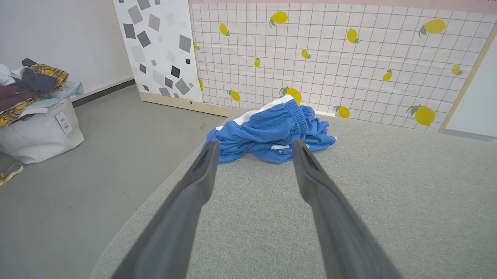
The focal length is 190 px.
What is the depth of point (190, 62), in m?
1.13
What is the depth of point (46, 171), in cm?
88.9
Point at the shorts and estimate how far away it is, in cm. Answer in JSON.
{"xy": [272, 131], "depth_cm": 30.4}
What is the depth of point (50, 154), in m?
0.95
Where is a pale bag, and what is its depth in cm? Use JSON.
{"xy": [38, 131], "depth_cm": 87.3}
